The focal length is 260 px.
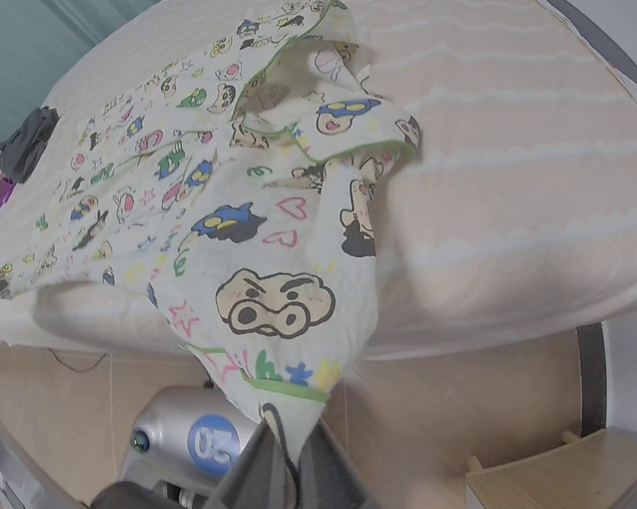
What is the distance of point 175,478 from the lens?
294 millimetres

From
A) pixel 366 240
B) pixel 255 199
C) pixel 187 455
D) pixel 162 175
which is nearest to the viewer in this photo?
pixel 366 240

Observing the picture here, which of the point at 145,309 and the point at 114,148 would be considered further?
the point at 114,148

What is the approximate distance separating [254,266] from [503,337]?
26.6 cm

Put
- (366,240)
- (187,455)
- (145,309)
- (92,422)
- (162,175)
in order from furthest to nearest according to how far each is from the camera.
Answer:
(92,422), (187,455), (162,175), (145,309), (366,240)

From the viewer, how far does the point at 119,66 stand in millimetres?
509

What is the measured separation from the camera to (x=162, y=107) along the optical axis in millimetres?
327

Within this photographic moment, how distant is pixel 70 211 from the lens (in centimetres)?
27.2

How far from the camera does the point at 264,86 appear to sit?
0.269 meters

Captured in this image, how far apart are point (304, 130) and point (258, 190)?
6.1 cm

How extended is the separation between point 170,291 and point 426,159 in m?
0.216

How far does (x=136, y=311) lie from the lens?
0.727ft

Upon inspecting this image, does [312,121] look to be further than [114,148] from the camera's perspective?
No

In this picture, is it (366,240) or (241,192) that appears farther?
(241,192)

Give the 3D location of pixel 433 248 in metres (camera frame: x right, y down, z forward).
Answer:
(0.085, -0.005, 0.185)

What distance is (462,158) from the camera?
202 millimetres

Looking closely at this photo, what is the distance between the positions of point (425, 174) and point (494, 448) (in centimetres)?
61.5

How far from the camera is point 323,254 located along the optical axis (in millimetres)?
130

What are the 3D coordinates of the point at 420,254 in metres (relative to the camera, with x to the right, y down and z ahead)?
(0.075, -0.001, 0.185)

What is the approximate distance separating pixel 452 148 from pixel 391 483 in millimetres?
626

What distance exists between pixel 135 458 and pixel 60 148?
73.6 centimetres

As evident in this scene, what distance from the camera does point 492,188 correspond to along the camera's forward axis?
190mm

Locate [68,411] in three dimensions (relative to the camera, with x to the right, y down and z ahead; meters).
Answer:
(-1.003, 0.621, 0.627)
